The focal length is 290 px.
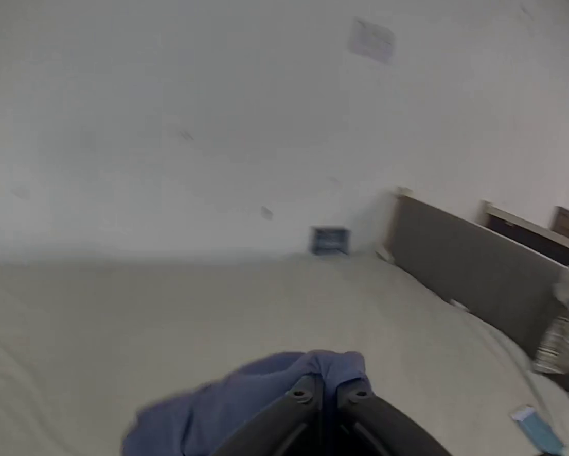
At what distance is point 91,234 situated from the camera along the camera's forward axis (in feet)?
3.103

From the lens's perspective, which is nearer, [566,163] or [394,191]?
[394,191]

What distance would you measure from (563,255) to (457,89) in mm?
1057

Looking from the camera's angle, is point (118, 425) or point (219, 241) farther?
point (219, 241)

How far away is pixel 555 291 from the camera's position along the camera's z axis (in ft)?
1.732

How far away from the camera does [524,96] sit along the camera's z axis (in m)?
1.428

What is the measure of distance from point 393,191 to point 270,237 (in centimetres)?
63.1

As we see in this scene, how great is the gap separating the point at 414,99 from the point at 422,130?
6.26 inches

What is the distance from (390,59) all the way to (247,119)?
687 millimetres

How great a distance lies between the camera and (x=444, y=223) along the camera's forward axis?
0.985 metres

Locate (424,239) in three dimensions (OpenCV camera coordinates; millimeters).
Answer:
(557, 41, 1076)

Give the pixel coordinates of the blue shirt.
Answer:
[207,412]

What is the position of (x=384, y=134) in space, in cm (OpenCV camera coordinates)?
(43.5, -42.5, 121.3)

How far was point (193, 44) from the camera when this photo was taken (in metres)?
0.864

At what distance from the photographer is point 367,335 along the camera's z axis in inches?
28.45

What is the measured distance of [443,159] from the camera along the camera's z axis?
53.85 inches

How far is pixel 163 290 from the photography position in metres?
0.839

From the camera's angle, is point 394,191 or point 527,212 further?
point 527,212
